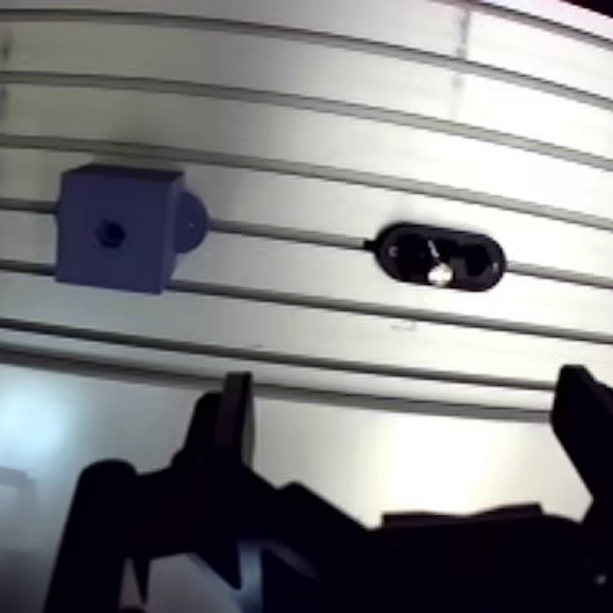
Operator: The blue block less wide than 2 inches?
Robot: no
Operator: Report the depth value at the blue block. Answer in inches. Round it. Reply in plain English.
Robot: The distance between the lens and the blue block is 15 inches.
